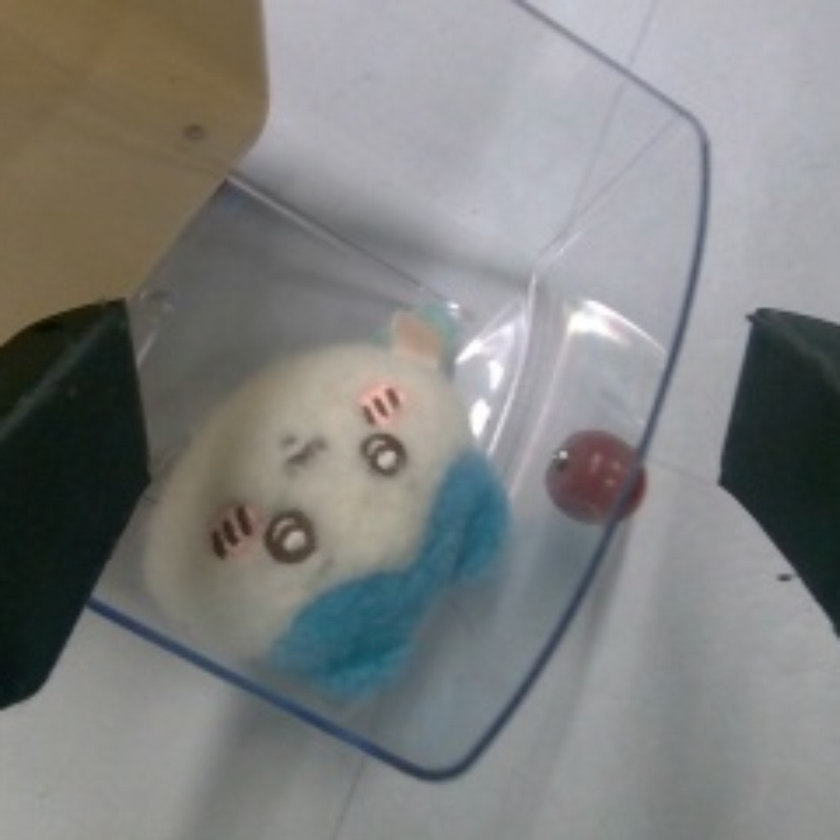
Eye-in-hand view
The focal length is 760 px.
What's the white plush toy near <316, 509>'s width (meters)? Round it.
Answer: 0.06 meters
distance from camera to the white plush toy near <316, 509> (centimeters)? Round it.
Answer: 12 centimeters
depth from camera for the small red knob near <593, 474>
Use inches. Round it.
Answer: 5 inches
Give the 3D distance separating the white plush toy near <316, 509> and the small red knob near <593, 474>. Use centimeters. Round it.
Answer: 5 centimeters
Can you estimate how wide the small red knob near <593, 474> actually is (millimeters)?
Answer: 17 millimeters
